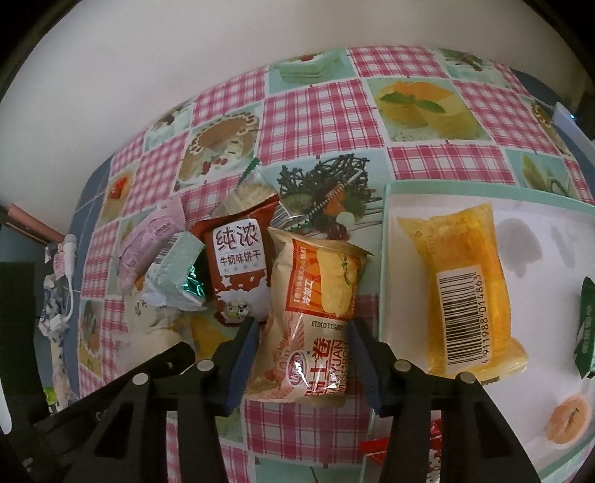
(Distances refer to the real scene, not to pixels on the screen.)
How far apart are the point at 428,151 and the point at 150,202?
12.93 inches

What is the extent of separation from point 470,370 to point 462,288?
41mm

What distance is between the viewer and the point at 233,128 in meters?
0.24

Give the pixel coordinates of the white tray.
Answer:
[539, 230]

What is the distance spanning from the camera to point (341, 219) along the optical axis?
0.545 feet

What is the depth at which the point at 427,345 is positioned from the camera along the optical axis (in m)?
0.12

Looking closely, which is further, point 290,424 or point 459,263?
point 290,424

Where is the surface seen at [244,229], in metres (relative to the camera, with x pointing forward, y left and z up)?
(0.134, 0.034, 0.019)

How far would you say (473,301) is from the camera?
82 millimetres

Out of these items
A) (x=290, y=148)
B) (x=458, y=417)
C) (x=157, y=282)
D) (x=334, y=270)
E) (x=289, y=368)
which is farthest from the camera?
(x=290, y=148)

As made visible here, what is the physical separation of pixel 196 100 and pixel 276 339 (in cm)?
37.9

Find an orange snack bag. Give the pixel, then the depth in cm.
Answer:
(315, 311), 11.3 cm

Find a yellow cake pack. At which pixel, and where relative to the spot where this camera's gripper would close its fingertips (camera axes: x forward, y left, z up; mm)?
[464, 289], offset (-43, -74, 23)

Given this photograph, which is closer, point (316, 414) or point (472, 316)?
point (472, 316)

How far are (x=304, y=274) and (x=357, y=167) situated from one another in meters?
0.11

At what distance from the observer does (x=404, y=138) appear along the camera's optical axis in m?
0.17

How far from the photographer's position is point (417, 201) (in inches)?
5.24

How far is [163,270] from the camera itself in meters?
0.15

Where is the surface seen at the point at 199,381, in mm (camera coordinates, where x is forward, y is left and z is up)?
(63, 34, -40)

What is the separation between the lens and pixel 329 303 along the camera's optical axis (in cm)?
11.7
